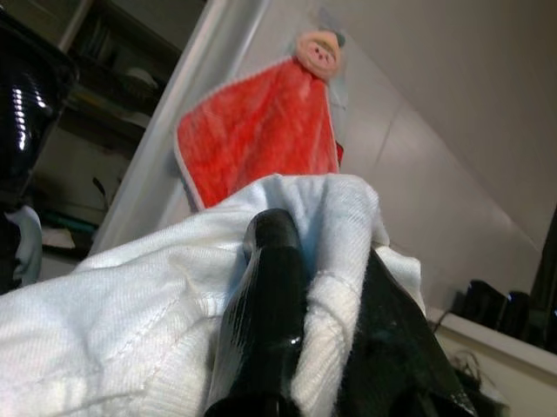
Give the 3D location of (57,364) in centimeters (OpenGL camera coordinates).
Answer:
(-4.1, -3.0, -6.5)

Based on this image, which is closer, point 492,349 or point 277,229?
point 277,229

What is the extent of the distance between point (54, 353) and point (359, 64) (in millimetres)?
888

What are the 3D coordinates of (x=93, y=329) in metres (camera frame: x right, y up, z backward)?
(-0.037, -0.025, -0.070)

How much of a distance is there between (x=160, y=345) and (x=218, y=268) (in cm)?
2.9

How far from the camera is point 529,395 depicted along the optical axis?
2.841 ft

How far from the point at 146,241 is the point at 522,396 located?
1.108 metres

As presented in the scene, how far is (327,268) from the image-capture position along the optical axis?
0.062 metres

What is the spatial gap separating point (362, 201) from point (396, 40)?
1006 millimetres

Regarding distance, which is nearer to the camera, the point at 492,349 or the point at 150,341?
the point at 150,341

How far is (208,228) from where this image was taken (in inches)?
4.15

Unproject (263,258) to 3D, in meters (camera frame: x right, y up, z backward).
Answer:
(-0.003, -0.010, -0.068)

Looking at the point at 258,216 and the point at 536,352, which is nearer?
the point at 258,216

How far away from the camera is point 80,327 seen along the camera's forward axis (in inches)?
2.75

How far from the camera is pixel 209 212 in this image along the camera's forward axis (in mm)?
109

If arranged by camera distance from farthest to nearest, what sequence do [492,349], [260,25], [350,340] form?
1. [492,349]
2. [260,25]
3. [350,340]

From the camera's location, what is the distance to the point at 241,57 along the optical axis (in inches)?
24.89

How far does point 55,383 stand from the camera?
0.208 feet

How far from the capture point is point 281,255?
67mm

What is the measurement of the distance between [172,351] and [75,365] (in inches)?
0.69

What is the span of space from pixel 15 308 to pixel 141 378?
1.16 inches

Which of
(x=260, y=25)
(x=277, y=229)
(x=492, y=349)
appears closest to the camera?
(x=277, y=229)

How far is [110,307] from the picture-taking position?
7.3 cm
